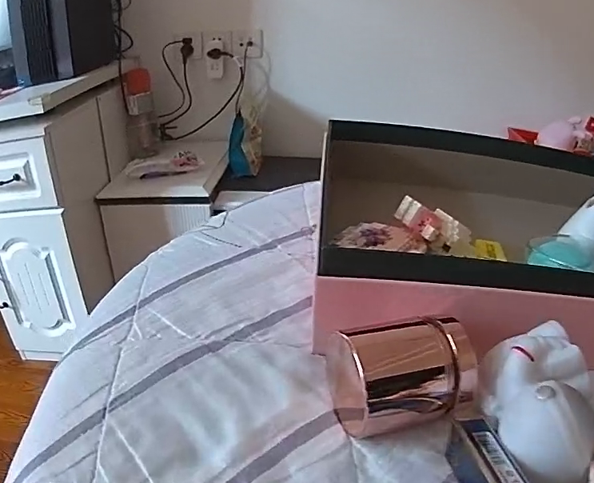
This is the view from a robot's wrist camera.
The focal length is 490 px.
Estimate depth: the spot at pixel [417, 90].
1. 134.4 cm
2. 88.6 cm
1.
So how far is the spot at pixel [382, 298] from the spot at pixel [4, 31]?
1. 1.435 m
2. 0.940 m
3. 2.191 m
1.
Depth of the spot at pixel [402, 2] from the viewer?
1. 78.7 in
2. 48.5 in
2.
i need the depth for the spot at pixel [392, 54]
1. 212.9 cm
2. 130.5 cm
2.
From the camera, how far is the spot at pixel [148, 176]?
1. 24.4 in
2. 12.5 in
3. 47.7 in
3.
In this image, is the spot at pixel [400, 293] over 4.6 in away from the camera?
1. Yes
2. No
1.
